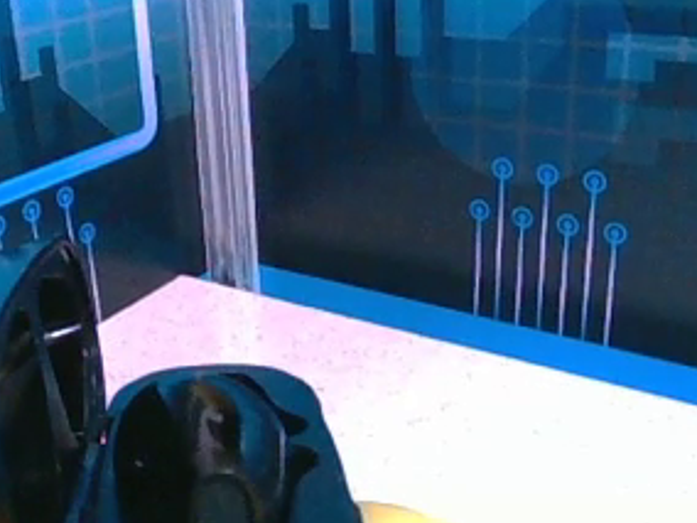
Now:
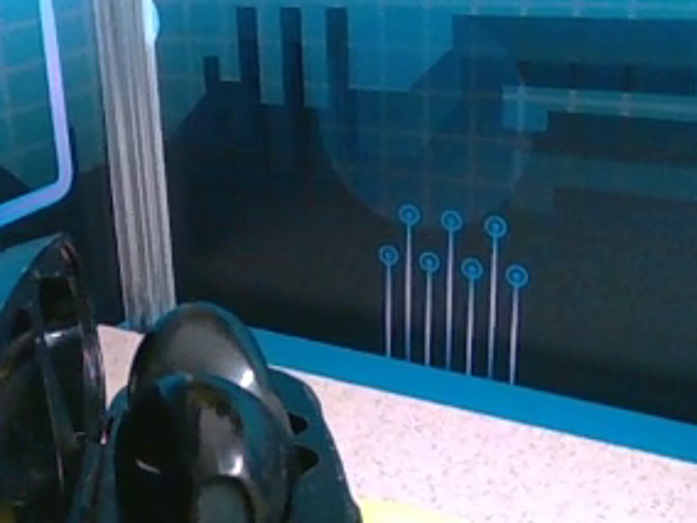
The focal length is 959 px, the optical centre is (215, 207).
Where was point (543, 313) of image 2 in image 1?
[642, 272]
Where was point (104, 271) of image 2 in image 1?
[187, 221]
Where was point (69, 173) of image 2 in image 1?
[155, 120]
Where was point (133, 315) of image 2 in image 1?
[215, 267]
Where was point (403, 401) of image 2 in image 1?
[491, 359]
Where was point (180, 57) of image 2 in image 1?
[269, 4]
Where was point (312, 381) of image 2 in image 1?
[397, 336]
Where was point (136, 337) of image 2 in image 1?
[217, 289]
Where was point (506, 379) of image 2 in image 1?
[600, 340]
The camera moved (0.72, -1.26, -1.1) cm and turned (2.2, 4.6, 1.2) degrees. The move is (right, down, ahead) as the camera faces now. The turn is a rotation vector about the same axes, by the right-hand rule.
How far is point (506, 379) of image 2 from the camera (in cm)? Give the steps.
Match in image 1: (600, 340)
Lens distortion: small
Without the rotation = (600, 340) rotated by (-2.2, -4.6, -1.2) degrees = (518, 366)
Shift in y = 366 − 379 = -13 px
Pixels from centre = 366 − 207 = 159 px
Depth = (focal length × move down − pixels from centre × move ahead) ÷ shift = (959 × (-1.26) − 159 × (-1.1)) ÷ (-13) = (-1208.34 − (-174.9)) ÷ (-13) = -1033.44 ÷ (-13) = 79.5 cm
